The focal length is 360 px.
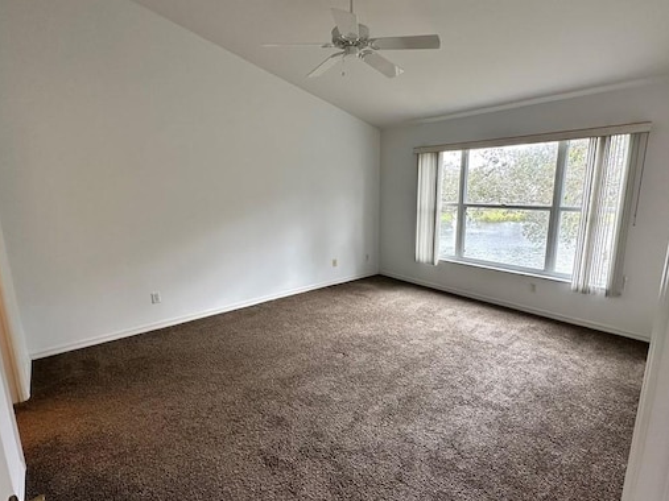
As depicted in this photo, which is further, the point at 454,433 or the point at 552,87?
the point at 552,87

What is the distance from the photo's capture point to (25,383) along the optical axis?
257cm

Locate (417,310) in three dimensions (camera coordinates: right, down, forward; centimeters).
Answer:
(98, 71, 415)

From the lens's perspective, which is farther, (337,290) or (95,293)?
(337,290)

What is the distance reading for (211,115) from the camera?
12.4ft

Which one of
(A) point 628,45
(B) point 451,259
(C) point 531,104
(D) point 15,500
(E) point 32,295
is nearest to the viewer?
(D) point 15,500

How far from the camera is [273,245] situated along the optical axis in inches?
177

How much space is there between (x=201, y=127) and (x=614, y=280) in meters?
4.29

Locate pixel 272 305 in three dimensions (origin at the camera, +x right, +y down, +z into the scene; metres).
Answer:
(-0.74, 0.67, 4.40)

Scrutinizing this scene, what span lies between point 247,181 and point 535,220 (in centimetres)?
326

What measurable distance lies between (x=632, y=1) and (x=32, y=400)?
456cm

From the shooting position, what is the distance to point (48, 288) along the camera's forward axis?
10.3 ft

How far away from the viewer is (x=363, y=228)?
18.1 ft

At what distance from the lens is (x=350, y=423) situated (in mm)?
2182

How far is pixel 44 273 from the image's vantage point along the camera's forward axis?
3098 millimetres

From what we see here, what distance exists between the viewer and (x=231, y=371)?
2853mm

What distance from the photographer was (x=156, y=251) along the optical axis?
3.63 metres

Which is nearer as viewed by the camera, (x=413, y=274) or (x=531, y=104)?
(x=531, y=104)

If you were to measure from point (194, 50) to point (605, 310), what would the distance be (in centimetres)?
475

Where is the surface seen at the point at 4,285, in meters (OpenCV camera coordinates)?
(-2.19, 0.24, 2.50)

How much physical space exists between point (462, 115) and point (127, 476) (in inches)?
177

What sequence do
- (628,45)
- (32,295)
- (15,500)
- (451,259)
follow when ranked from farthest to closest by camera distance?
(451,259) → (32,295) → (628,45) → (15,500)

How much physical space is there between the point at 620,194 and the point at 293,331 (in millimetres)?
3316
